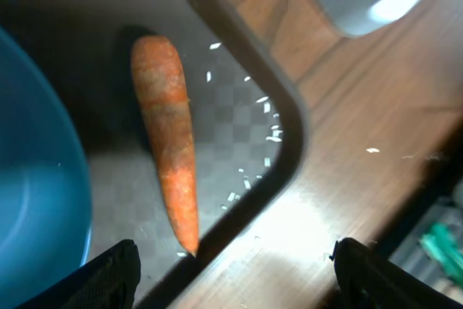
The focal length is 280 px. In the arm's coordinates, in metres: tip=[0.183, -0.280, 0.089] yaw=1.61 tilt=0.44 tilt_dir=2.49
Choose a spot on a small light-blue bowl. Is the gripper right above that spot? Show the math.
Small light-blue bowl: at (24, 185)
Where the gripper would land: (197, 196)
Error right in the image: about -0.096 m
Error up in the image: about 0.009 m
Image right, in the arm's axes = (cos(yaw), sin(yaw)) = (cos(1.61), sin(1.61)) = (-0.039, 0.999)
Image up, in the arm's axes = (-sin(yaw), cos(yaw)) = (-0.999, -0.039)
Move = error right * image right + error up * image up = -0.096 * (-0.039, 0.999) + 0.009 * (-0.999, -0.039) = (-0.005, -0.096) m
Goal = tip + move = (0.183, -0.280) + (-0.005, -0.096) = (0.178, -0.376) m
Length of the move = sqrt((-0.005)^2 + (-0.096)^2) = 0.096 m
Lined up (within 0.02 m)? 0.096 >= 0.02, so no
